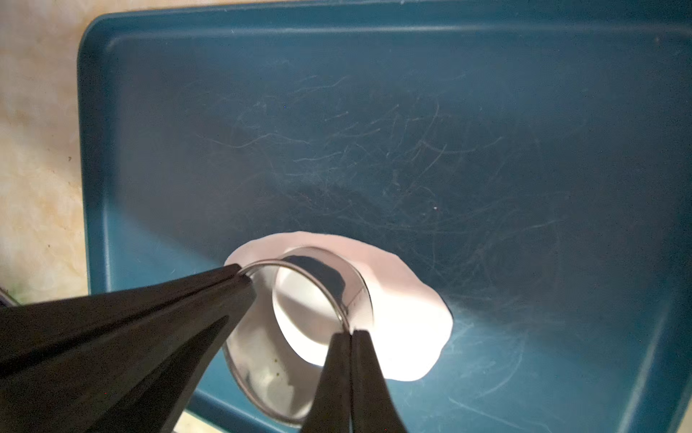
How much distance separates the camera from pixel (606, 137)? 4.2 inches
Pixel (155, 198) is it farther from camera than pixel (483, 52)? yes
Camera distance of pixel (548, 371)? 4.9 inches
